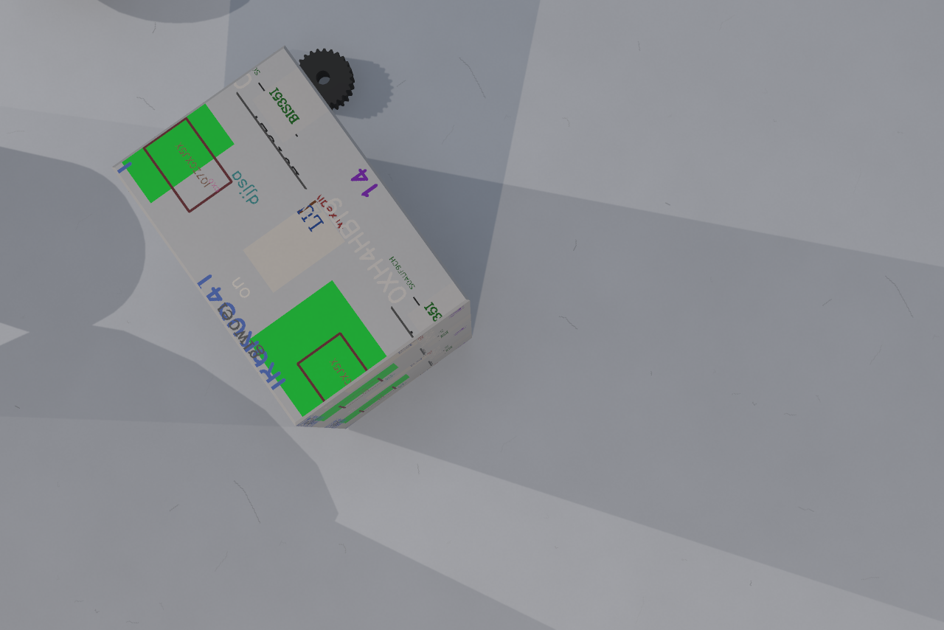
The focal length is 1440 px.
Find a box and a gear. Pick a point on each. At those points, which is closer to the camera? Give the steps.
Box: at (299, 246), depth ≈ 41.1 cm
Gear: at (332, 70), depth ≈ 56.6 cm
Comparison: 41.1 < 56.6
Closer to the camera: box
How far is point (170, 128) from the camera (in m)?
0.41
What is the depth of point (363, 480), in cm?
56.3
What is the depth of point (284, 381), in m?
0.41
